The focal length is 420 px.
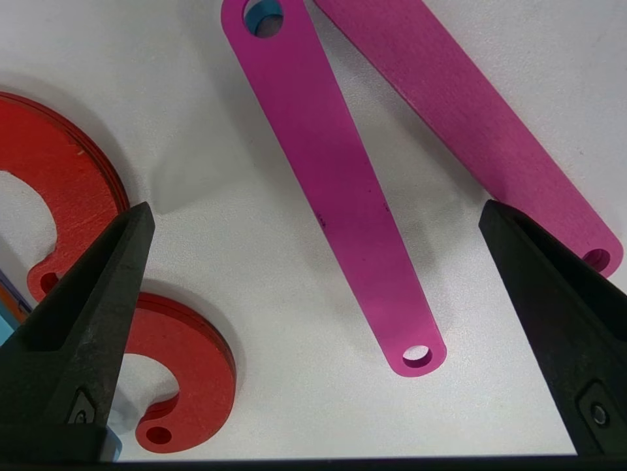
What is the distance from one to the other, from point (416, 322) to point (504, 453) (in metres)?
0.091

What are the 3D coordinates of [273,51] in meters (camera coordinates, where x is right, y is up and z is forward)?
(-0.010, 0.045, 0.101)

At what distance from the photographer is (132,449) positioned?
0.171m

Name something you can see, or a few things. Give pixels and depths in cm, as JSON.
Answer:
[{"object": "pink strip", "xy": [331, 183], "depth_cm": 11.6}]

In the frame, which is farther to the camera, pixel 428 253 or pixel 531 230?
pixel 428 253

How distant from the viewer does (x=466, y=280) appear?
0.472 ft

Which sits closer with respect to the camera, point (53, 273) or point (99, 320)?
point (99, 320)

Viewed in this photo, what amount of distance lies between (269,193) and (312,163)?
20mm

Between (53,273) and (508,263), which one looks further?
(53,273)

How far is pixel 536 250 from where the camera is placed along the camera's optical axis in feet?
0.316

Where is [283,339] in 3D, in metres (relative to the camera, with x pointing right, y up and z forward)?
(-0.011, -0.037, 0.151)

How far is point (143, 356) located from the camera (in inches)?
5.95

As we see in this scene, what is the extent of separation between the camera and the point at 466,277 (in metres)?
0.143

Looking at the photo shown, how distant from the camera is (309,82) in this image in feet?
0.343

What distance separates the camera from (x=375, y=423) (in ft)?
0.560

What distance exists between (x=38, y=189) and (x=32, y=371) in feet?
0.219

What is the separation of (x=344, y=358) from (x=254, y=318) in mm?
37

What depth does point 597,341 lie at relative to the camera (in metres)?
0.078
